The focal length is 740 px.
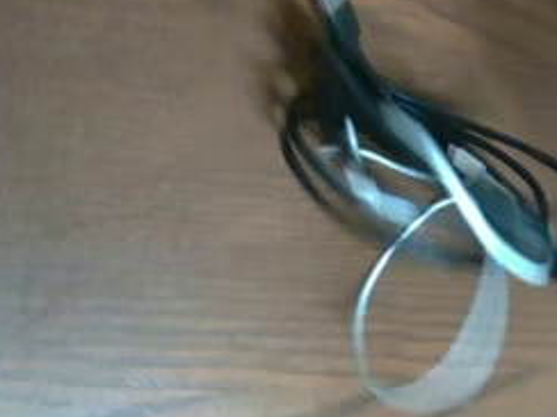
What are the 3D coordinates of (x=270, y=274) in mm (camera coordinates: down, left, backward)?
(33, 3, -363)

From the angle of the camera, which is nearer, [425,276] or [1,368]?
[1,368]

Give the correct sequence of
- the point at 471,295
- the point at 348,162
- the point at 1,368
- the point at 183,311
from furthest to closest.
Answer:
1. the point at 471,295
2. the point at 348,162
3. the point at 183,311
4. the point at 1,368

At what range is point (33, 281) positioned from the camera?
325 millimetres

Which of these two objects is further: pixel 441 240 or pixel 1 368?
pixel 441 240

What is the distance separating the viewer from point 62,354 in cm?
32.7

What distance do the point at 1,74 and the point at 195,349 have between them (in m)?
0.144

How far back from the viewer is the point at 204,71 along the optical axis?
0.354 m

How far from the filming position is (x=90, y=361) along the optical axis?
1.088 ft

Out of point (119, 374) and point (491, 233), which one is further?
point (491, 233)

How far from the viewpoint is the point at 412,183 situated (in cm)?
39.2

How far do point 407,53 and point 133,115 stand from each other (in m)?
0.146

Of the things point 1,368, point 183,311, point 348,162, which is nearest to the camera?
point 1,368

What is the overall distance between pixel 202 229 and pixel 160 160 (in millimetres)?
36

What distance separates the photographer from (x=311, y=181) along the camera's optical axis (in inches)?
14.63

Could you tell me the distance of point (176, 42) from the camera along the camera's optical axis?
0.350 m

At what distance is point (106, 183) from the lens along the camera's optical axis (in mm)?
337

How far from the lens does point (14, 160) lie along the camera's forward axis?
1.064ft

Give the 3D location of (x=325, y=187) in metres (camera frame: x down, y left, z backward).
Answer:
(-0.010, -0.024, -0.375)

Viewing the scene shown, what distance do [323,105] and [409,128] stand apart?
0.049 m

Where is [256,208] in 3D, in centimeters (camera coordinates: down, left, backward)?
(0.1, 1.0, -36.1)

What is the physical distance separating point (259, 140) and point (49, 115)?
0.094m

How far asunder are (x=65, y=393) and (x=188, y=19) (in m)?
0.176
